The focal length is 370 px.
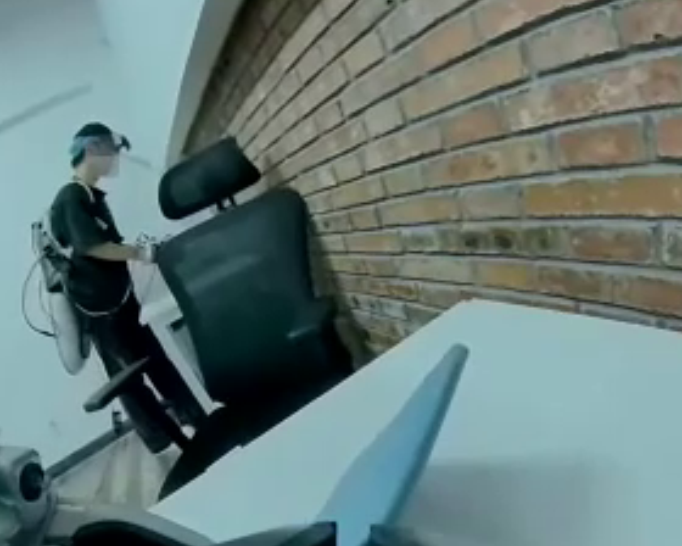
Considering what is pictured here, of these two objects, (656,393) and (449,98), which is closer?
(656,393)

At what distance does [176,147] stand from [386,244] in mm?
1576

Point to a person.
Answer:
(96, 259)

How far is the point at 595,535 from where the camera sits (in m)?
0.139

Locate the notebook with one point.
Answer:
[400, 444]

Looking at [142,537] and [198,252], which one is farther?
[198,252]

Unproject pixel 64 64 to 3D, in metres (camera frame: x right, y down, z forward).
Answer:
(-1.737, -1.398, 1.968)

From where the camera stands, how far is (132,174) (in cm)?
221.4

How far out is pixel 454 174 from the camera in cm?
57.8

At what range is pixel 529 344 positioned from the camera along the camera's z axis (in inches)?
13.00

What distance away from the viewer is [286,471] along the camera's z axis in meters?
0.285

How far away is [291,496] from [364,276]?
746mm

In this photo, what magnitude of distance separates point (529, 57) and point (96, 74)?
2.662 metres

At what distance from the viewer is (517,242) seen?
52.0 centimetres

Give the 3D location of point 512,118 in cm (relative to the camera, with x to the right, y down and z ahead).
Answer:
(22.0, -20.9, 45.2)

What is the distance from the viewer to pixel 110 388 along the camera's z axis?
765 mm

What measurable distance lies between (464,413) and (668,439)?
0.505 ft

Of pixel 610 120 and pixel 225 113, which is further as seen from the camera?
pixel 225 113

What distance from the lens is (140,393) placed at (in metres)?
0.882
